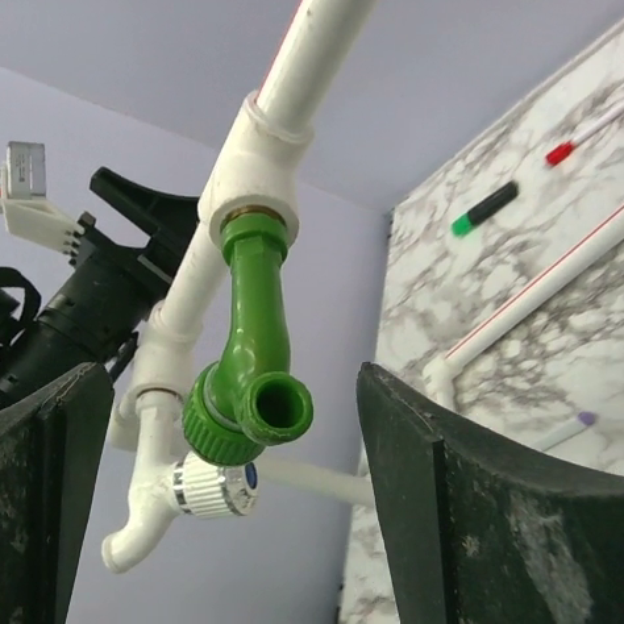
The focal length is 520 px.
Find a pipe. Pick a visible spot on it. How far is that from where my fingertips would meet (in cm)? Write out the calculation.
Where the fingertips would meet: at (231, 379), depth ≈ 14.9 cm
Pipe: at (152, 504), depth ≈ 26.5 cm
Forward = object depth - fingertip depth = 26.5 - 14.9 = 11.6 cm
Right of the fingertips ≈ -4.6 cm
Down from the fingertips ≈ 8.0 cm
Straight-line distance = √(forward² + right² + down²) = √(11.6² + (-4.6)² + 8.0²) = 14.8 cm
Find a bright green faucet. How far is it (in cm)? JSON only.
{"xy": [249, 406], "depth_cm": 14.2}
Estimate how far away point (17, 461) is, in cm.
9.2
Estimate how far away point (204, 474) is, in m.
0.255
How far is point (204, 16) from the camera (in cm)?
68.4
